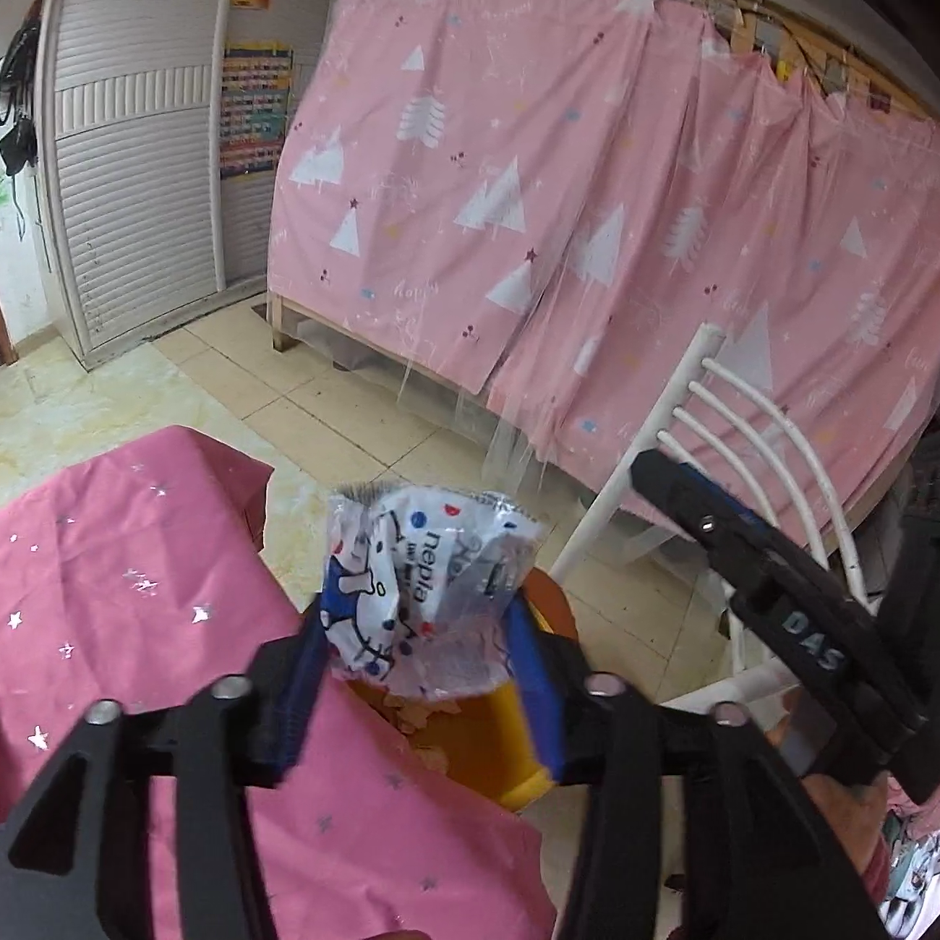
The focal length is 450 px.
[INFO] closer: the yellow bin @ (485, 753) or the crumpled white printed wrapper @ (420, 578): crumpled white printed wrapper
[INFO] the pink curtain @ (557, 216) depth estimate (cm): 88.3
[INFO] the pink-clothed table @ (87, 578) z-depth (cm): 20.7
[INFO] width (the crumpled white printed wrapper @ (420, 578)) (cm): 4.6
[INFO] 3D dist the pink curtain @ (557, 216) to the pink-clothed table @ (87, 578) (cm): 112.3
